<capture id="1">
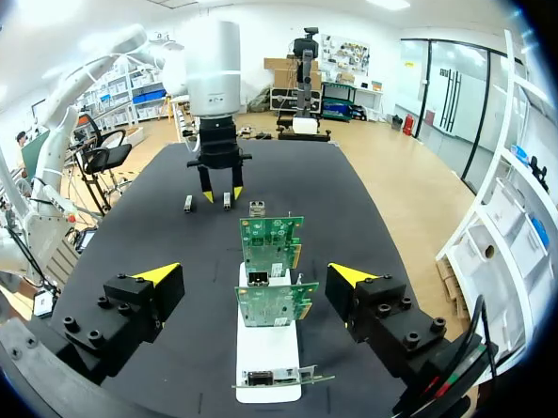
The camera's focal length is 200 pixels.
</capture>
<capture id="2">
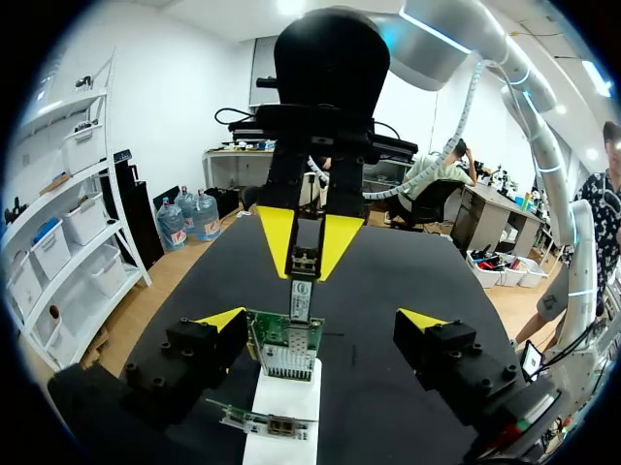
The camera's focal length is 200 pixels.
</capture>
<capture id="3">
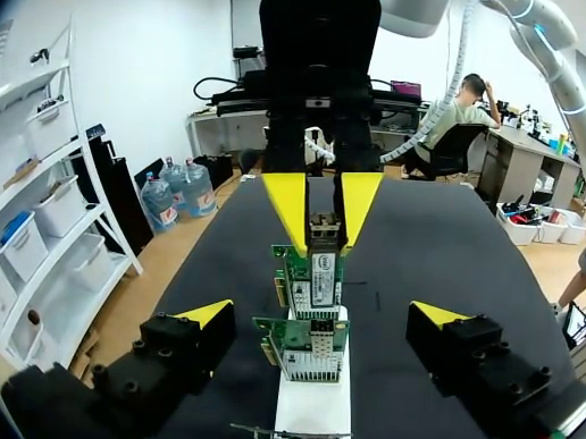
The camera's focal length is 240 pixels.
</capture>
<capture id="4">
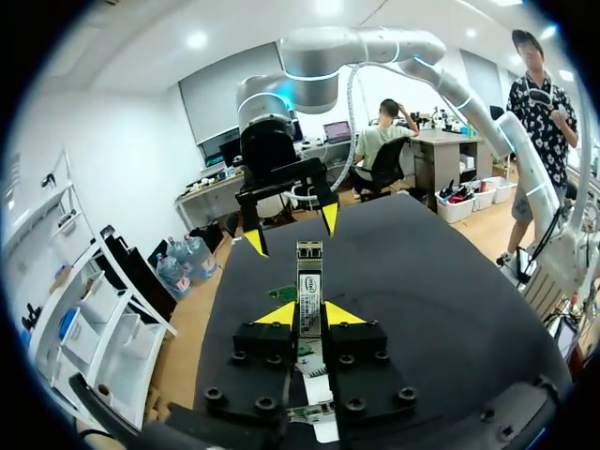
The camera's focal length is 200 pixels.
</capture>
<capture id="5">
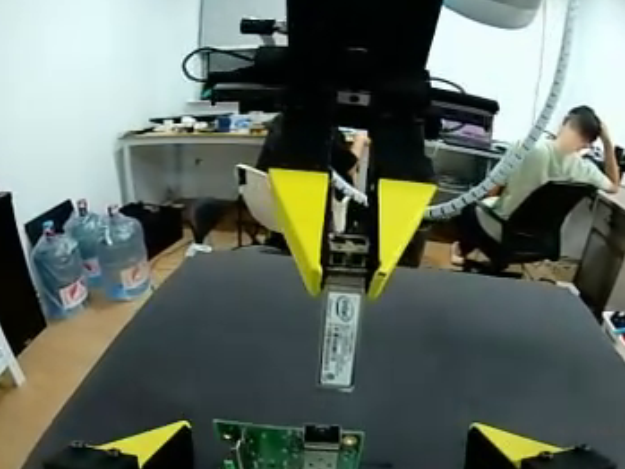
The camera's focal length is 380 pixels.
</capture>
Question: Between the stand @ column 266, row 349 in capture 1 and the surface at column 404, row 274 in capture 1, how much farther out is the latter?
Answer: 0.3 ft

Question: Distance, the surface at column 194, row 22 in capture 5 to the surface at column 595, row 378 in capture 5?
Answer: 12.2 ft

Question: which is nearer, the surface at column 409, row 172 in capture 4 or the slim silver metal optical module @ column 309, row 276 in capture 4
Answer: the slim silver metal optical module @ column 309, row 276 in capture 4

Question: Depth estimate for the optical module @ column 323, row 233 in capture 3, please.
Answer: 0.4 ft

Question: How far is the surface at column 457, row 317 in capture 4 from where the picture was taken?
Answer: 0.8 ft

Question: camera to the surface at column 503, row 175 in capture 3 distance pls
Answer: 4.2 ft

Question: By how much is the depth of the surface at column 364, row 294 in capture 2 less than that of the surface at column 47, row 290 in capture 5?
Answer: 3.9 ft

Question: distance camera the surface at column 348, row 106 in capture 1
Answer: 11.2 ft

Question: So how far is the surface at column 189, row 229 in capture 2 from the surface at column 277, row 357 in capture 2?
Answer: 6.7 ft

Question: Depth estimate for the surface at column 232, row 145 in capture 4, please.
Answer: 8.3 ft

